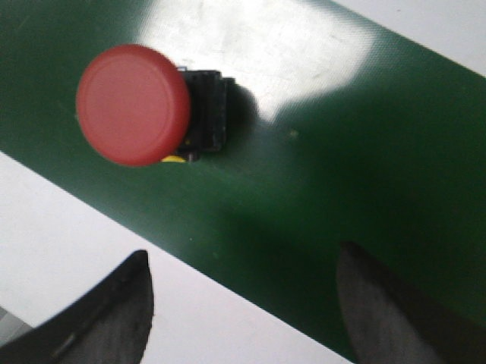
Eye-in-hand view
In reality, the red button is 2.9 centimeters wide.
